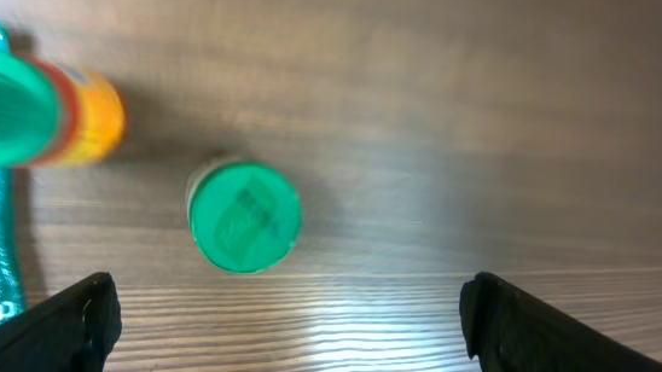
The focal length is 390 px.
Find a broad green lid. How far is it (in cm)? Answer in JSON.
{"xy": [244, 213], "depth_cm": 22.6}
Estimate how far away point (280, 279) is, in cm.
32.5
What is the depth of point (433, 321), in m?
0.373
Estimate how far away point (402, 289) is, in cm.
35.9
